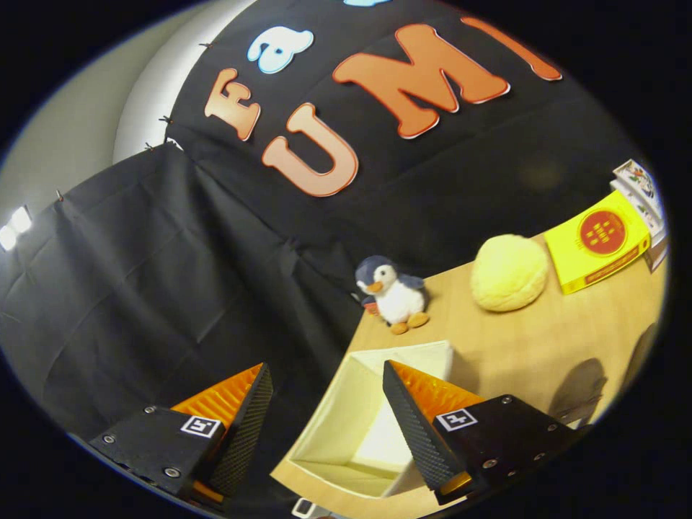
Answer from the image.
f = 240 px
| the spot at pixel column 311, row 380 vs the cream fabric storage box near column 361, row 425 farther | spot at pixel column 311, row 380 |
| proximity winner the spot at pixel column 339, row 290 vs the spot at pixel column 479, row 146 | spot at pixel column 479, row 146 |
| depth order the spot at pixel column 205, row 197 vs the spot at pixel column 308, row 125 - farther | spot at pixel column 205, row 197 |
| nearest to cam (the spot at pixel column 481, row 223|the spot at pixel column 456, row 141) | spot at pixel column 456, row 141 |
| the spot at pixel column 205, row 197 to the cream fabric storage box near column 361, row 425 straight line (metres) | 1.112 |
